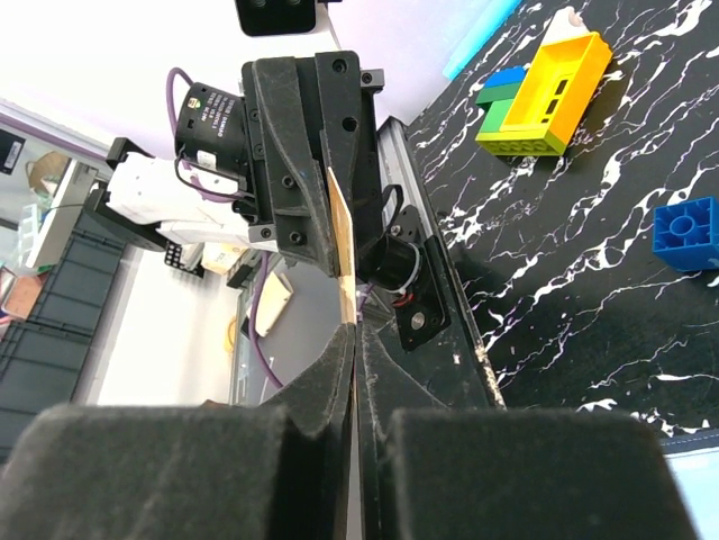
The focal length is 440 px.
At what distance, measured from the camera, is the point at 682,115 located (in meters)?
0.338

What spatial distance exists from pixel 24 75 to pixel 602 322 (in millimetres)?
789

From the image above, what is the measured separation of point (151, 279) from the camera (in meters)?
2.563

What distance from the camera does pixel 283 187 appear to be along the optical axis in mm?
227

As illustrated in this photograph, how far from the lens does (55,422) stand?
3.4cm

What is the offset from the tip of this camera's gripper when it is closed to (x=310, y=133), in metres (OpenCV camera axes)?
(-0.023, -0.088, 0.064)

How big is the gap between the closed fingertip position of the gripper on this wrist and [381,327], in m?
0.419

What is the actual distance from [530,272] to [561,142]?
0.413 feet

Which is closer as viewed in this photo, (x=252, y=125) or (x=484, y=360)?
(x=252, y=125)

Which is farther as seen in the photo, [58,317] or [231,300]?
[231,300]

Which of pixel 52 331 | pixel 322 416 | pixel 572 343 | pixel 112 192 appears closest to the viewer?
pixel 322 416

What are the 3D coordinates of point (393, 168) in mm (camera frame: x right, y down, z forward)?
(51, -162, 672)

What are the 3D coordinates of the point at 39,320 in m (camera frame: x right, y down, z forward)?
(-1.575, 0.224, 2.142)

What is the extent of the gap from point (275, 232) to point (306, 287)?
0.560 m

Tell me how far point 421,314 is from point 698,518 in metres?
0.296

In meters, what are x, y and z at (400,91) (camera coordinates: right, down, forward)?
(0.064, -0.288, 0.692)

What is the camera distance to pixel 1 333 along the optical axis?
2.017 m

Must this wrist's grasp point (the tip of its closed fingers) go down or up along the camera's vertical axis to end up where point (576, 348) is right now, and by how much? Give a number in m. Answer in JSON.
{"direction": "down", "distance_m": 0.038}

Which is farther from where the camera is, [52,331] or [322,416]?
[52,331]

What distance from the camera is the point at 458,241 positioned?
0.499 metres

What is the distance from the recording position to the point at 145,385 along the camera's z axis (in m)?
2.180

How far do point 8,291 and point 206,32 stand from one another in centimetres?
221.1

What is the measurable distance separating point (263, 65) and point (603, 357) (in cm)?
30.1

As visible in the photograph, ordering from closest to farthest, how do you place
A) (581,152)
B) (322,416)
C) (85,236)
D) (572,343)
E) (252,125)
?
(322,416), (252,125), (572,343), (581,152), (85,236)

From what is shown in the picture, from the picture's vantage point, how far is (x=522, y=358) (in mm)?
379

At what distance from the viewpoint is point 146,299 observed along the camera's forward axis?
8.097 feet

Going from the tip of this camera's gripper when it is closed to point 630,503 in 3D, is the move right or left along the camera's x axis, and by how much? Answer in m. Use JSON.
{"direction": "right", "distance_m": 0.020}
